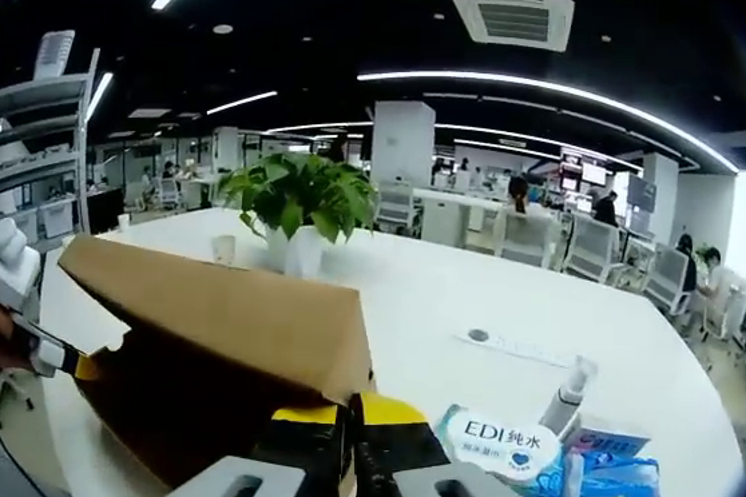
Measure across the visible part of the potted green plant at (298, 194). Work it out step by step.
Actual size ≈ 23.4 cm
Edges: (268, 157), (335, 239)
Size in the image = √((335 - 268)² + (239 - 157)²) = 106 px
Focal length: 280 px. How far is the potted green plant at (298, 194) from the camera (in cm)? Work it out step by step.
Distance = focal length × actual size / size in the image = 280 × 23.4 / 106 = 61.8 cm
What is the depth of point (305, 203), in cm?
60.6
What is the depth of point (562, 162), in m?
2.401
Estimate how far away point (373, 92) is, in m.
4.756
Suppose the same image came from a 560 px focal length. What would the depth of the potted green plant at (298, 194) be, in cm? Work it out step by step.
Distance = focal length × actual size / size in the image = 560 × 23.4 / 106 = 123.6 cm
